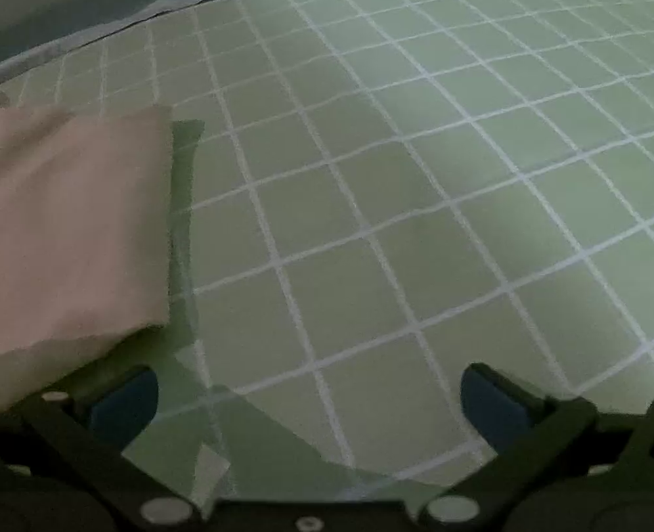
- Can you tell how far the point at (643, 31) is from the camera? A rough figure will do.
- 26cm
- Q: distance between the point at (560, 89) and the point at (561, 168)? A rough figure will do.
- 7cm
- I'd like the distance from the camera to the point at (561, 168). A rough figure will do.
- 20cm
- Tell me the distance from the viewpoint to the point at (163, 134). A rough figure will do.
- 24cm
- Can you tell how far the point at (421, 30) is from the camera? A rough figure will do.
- 28cm
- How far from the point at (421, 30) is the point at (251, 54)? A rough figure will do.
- 11cm
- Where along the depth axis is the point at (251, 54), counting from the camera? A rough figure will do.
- 28cm
